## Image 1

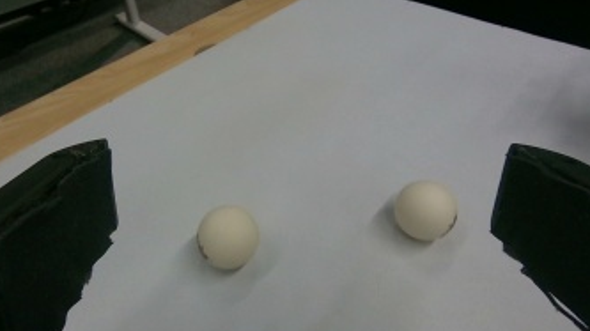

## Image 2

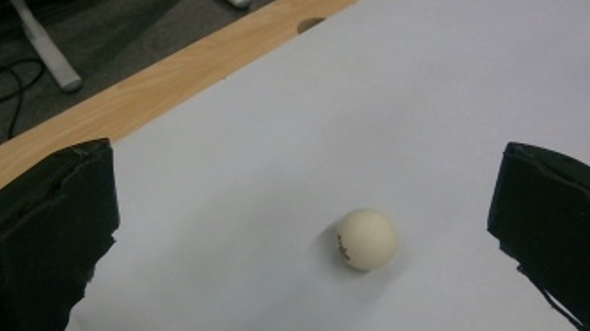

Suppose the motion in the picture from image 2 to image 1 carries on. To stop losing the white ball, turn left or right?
Left.
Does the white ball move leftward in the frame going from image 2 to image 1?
Yes.
